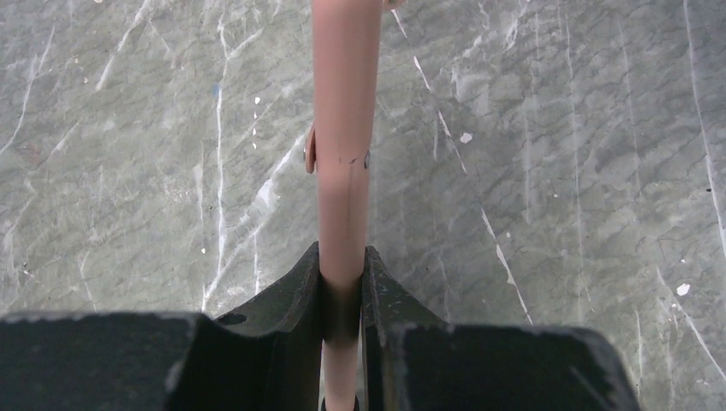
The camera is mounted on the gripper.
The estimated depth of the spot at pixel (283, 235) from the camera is 20.8cm.
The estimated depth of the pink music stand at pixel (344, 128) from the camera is 7.8cm.
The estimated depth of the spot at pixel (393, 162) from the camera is 21.5cm.
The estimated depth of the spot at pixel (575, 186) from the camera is 21.0cm.
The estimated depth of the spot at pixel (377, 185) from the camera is 21.3cm.
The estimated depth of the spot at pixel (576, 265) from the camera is 20.1cm.
